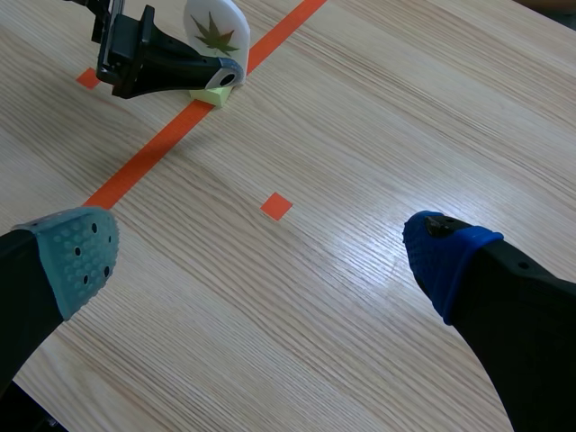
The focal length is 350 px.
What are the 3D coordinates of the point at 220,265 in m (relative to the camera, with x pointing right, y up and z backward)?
(-0.057, -0.040, -0.275)

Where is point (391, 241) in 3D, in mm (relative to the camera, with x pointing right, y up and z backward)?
(82, -23, -297)

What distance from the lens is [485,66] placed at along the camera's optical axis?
0.386 meters

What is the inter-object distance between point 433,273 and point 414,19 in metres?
0.400

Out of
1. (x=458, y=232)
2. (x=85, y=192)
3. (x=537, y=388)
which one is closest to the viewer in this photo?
(x=537, y=388)

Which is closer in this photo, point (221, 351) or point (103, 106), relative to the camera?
point (221, 351)

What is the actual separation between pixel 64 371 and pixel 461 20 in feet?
1.699

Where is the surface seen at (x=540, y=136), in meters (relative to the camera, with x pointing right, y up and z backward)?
(0.253, 0.080, -0.357)

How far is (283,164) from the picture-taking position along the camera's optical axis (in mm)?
314

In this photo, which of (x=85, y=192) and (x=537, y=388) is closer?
(x=537, y=388)

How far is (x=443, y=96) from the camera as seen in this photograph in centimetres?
36.3

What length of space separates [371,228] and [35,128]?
0.997 ft

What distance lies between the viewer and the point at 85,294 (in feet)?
0.319

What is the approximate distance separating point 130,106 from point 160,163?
68 millimetres

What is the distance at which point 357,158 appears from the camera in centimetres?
32.4

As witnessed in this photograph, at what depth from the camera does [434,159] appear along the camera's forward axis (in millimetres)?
333

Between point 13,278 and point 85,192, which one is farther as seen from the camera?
point 85,192

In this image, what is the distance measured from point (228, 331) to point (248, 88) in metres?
0.225

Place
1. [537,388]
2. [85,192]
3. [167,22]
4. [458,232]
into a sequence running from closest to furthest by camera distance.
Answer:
1. [537,388]
2. [458,232]
3. [85,192]
4. [167,22]

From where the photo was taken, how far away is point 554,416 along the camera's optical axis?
0.064 m

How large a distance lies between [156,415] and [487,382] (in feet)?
0.785

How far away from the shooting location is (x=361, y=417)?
0.803 ft

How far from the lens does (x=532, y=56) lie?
1.309ft
